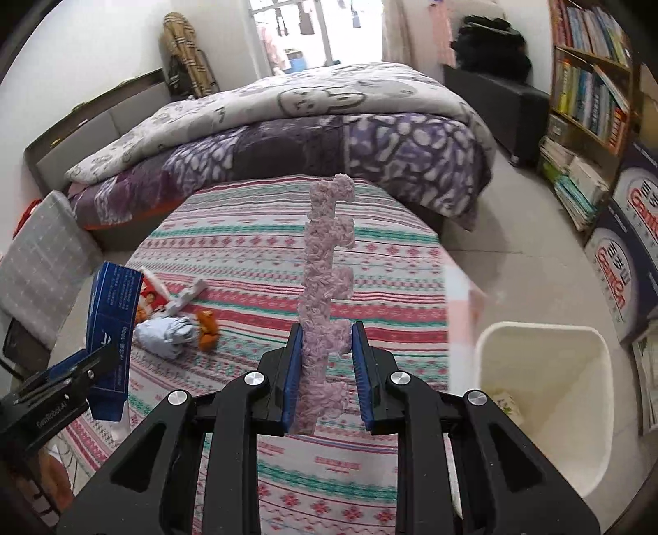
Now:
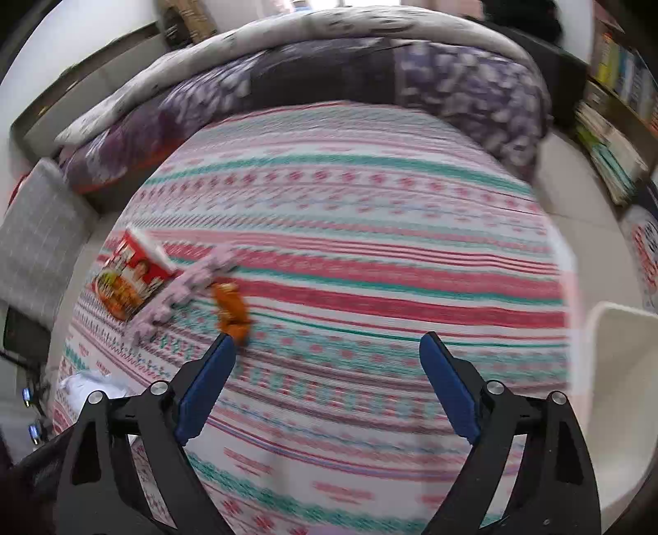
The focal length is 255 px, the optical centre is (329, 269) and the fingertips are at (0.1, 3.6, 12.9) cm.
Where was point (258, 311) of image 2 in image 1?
[224, 328]
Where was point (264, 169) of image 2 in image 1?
[237, 235]
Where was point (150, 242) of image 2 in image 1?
[156, 280]
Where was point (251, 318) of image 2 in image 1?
[219, 332]
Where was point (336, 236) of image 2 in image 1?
[276, 282]
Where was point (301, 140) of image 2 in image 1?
[265, 212]
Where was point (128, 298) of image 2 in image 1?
[140, 317]
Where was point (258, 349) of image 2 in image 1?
[221, 351]
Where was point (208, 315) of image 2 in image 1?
[191, 331]
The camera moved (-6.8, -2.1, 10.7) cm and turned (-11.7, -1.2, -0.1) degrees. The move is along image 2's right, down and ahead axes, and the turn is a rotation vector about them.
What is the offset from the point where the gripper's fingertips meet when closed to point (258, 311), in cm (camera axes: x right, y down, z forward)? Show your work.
Match in image 1: (224, 328)
Lens distortion: too large to triangulate
Depth by eye ≈ 19.6 cm
Right of the camera ≈ -5.7 cm
Down from the camera ≈ 3.4 cm
From the fingertips = (right, down, depth) - fingertips = (-5.7, 3.4, 19.6) - (0.1, 3.6, 12.9) = (-5.8, -0.2, 6.7) cm
Between the fingers? no
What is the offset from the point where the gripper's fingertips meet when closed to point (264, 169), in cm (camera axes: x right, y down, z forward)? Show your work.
Match in image 1: (237, 235)
Lens distortion: too large to triangulate
Depth by eye ≈ 27.0 cm
Right of the camera ≈ -7.4 cm
Down from the camera ≈ -11.4 cm
From the fingertips = (right, down, depth) - fingertips = (-7.4, -11.4, 27.0) - (0.1, 3.6, 12.9) = (-7.5, -15.0, 14.1) cm
Between the fingers? no
